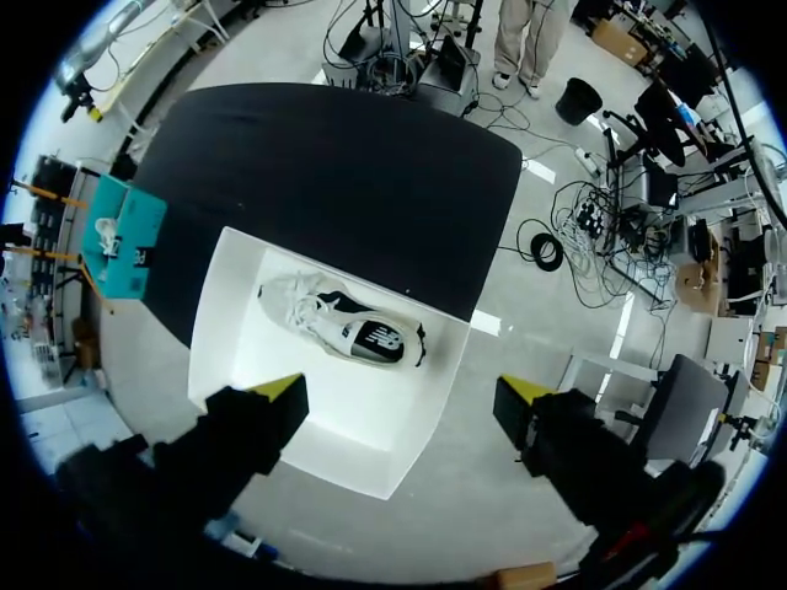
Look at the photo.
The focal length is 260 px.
How wide is the shoe located at (312, 306), so I know how far to open the claw?

3.4 inches.

For the log: distance between the shoe located at (312, 306) and the shoebox located at (373, 418)?

9.5 inches.

Need depth of the shoe located at (312, 306) from the camera.

14.7 inches.

